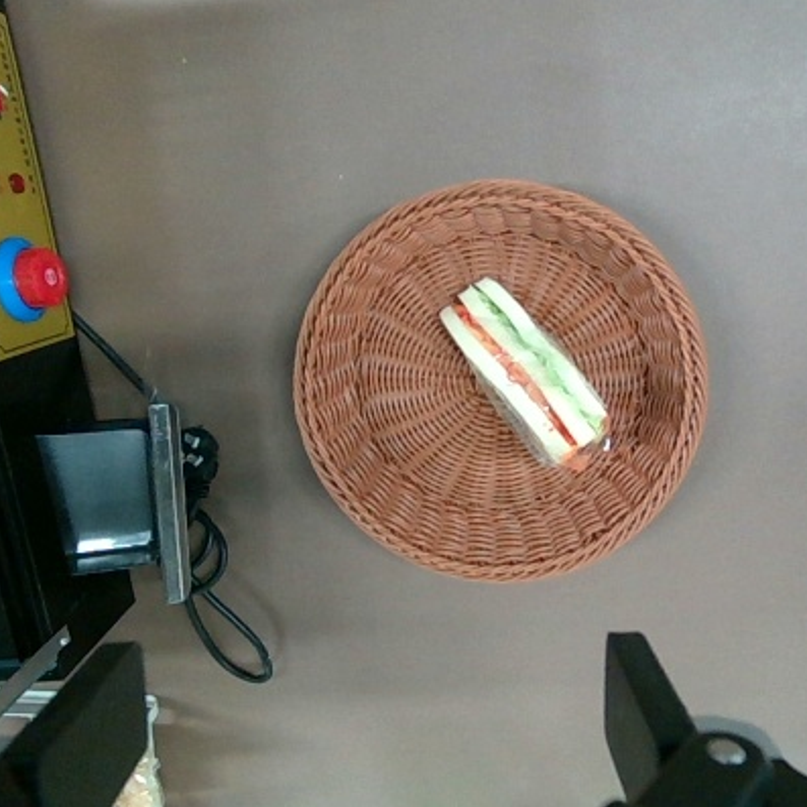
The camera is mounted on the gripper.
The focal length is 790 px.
- Let's figure out how wide the round reddish-brown basket is.
(a) 293 millimeters
(b) 128 millimeters
(c) 443 millimeters
(d) 193 millimeters
- (a)
- Please estimate how far the sandwich at x=525, y=379 lies from the red stop button at x=41, y=279.
(a) 73 millimeters
(b) 335 millimeters
(c) 156 millimeters
(d) 716 millimeters
- (b)
